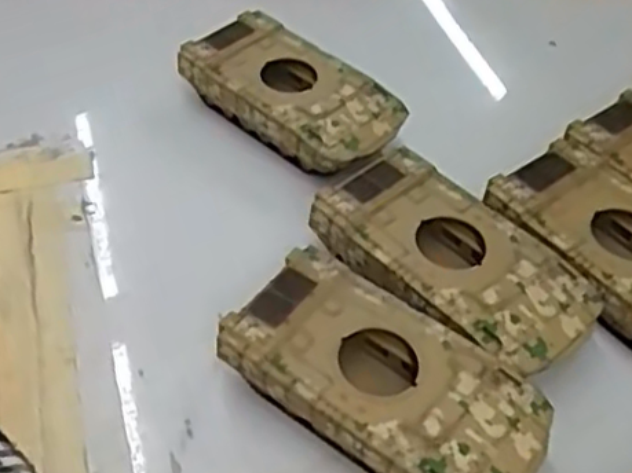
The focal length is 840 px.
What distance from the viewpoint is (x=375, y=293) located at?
285mm

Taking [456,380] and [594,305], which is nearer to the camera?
[456,380]

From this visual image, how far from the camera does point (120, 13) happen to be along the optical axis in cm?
47.1

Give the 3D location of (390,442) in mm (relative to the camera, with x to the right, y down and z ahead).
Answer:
(21, 58, 249)

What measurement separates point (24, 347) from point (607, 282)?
0.199m

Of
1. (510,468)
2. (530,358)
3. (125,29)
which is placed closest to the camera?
(510,468)

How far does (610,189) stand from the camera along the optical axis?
1.073 ft

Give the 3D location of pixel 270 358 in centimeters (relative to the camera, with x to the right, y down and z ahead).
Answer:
(-1.4, 3.7, 26.3)

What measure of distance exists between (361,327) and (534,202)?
87 mm

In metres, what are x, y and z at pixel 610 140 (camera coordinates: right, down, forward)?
(0.116, -0.038, 0.345)

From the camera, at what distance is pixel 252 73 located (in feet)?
1.168

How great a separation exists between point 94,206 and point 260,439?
116mm

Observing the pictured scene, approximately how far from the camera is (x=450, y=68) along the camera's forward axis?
1.398ft

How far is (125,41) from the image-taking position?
1.584ft

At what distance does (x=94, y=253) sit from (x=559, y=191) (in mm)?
175

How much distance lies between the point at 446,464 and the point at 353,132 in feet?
0.470

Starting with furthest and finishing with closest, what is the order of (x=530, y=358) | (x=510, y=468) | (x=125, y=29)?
(x=125, y=29) → (x=530, y=358) → (x=510, y=468)

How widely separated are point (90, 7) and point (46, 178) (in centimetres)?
16.5

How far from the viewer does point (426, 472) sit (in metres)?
0.245

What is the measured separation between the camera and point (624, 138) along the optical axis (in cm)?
34.7

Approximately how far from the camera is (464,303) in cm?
28.5

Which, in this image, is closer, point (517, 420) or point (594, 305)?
point (517, 420)
